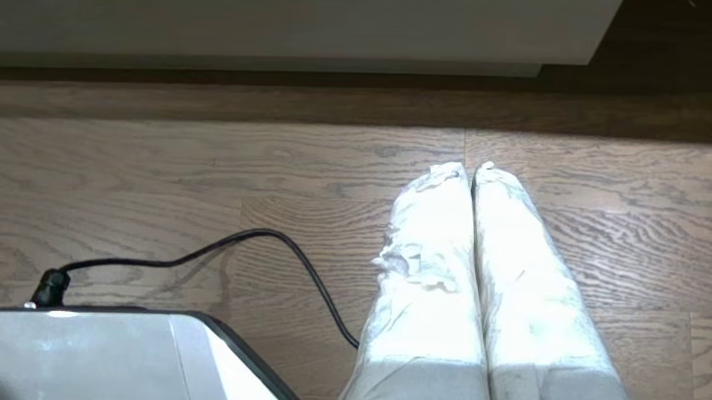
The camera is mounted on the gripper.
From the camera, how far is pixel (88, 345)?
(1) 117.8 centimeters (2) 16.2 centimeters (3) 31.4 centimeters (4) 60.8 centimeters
4
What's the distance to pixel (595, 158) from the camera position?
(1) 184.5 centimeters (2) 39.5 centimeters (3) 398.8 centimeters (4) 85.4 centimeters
4
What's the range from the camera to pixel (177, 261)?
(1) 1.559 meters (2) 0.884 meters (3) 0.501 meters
2
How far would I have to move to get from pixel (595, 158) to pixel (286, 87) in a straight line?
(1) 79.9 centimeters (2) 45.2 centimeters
2
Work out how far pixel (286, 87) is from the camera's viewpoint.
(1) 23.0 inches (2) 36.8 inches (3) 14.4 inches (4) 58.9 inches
2
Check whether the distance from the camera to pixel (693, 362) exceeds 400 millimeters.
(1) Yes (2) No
1
